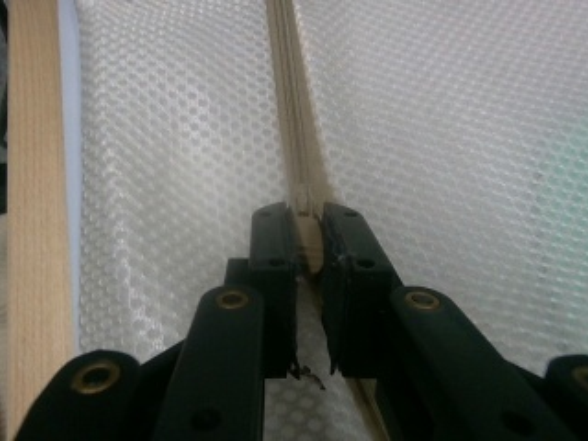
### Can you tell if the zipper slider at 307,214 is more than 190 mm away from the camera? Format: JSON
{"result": false}

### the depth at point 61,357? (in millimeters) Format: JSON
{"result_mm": 119}

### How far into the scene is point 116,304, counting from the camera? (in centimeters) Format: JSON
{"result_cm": 11.2}

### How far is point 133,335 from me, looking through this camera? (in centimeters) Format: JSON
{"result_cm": 10.5}

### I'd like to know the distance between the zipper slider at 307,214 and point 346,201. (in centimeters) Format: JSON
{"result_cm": 1.6}

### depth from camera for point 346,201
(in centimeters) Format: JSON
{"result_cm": 11.8}

